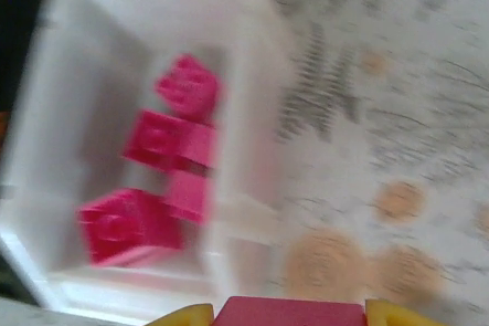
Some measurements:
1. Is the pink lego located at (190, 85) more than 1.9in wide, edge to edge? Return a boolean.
False
